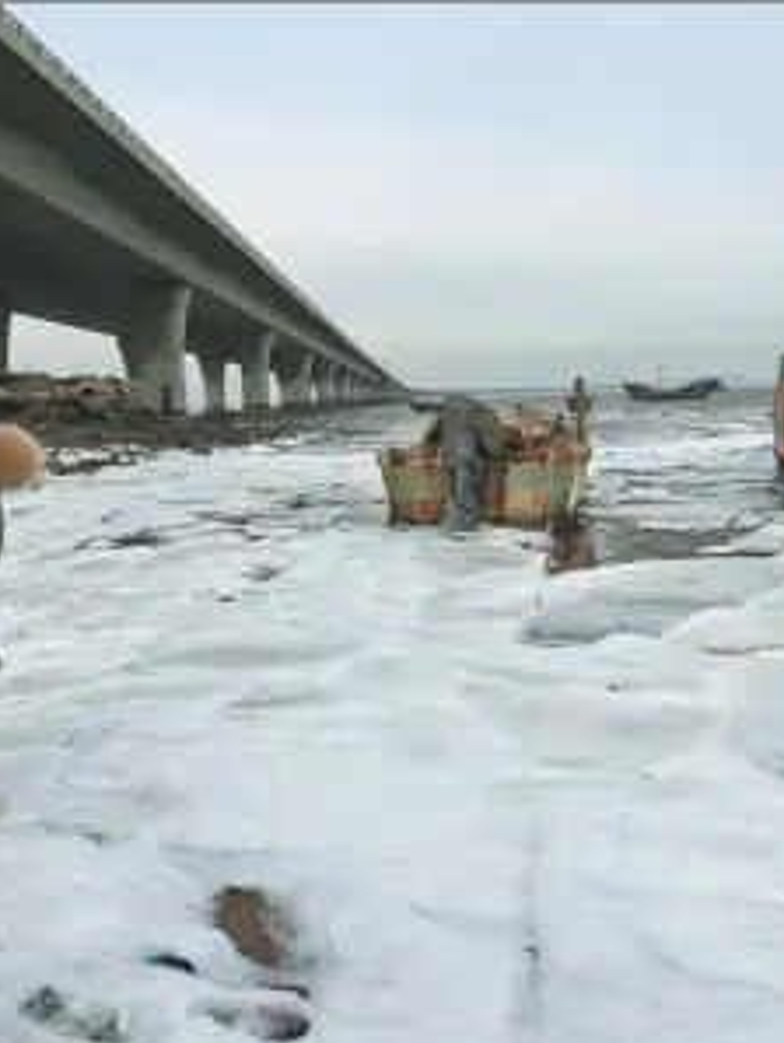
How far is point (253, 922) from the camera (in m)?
2.94
